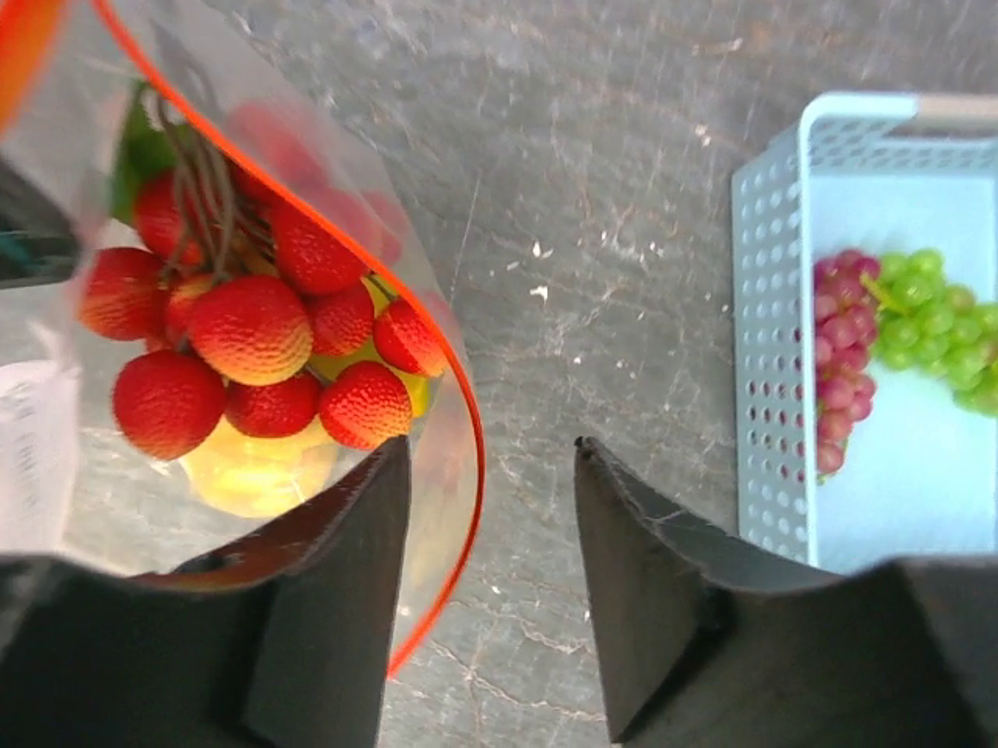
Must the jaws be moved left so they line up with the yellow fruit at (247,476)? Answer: yes
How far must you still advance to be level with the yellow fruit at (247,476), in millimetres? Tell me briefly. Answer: Estimated 49 mm.
